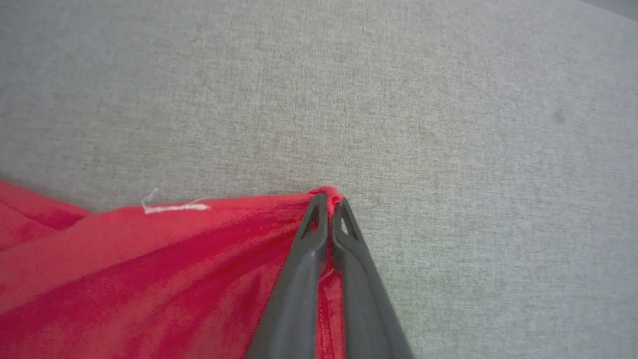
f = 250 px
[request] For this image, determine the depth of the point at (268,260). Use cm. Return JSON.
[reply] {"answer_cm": 10}
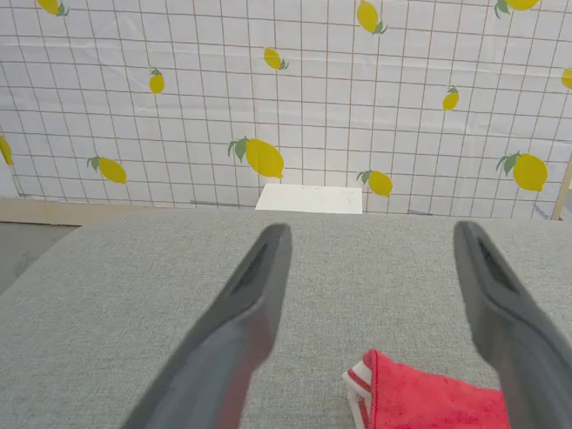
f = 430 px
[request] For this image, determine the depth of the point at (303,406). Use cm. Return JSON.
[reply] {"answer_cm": 25}
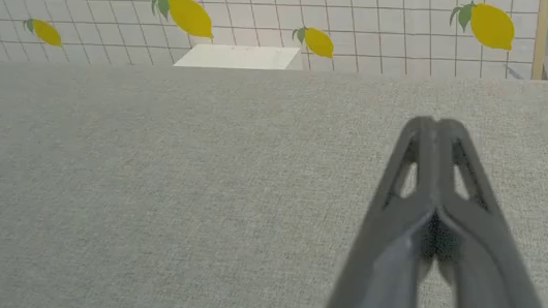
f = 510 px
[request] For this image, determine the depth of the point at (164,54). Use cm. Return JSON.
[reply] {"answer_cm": 112}
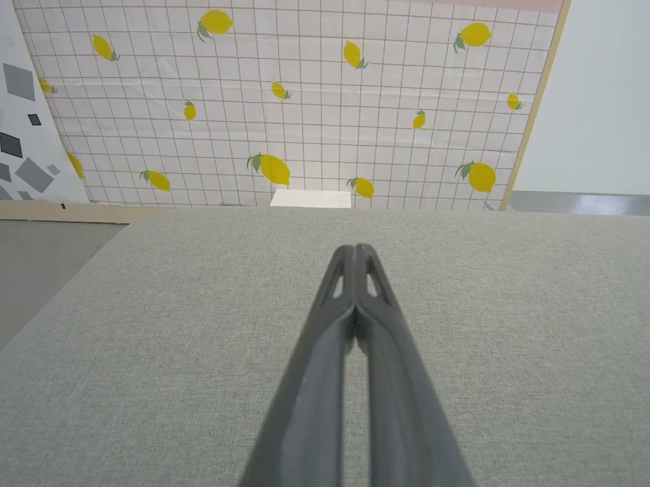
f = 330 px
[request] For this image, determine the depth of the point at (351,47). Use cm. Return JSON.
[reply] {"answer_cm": 76}
